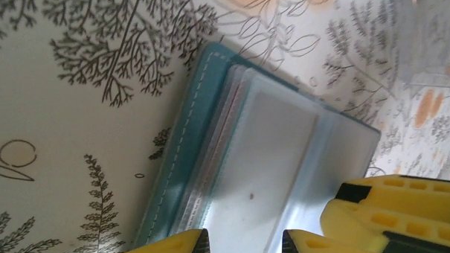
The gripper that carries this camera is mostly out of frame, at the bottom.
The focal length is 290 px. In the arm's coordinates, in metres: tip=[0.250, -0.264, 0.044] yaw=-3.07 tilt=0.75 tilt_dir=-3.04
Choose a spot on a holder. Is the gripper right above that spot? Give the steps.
Holder: pixel (253, 173)
Spot straight below the gripper: (205, 211)
Gap right in the image: about 0.025 m
Gap up in the image: about 0.006 m
Image right, in the arm's axes = (cos(yaw), sin(yaw)) = (cos(-3.07), sin(-3.07)) = (-0.997, -0.072)
Image up, in the arm's axes = (-sin(yaw), cos(yaw)) = (0.072, -0.997)
Move = gap right * image right + gap up * image up = 0.025 * (-0.997, -0.072) + 0.006 * (0.072, -0.997) = (-0.024, -0.008) m
New position = tip + move = (0.250, -0.264) + (-0.024, -0.008) = (0.226, -0.272) m
Distance to move = sqrt((-0.024)^2 + (-0.008)^2) = 0.025 m
Lined up (within 0.02 m)? 0.025 >= 0.02, so no
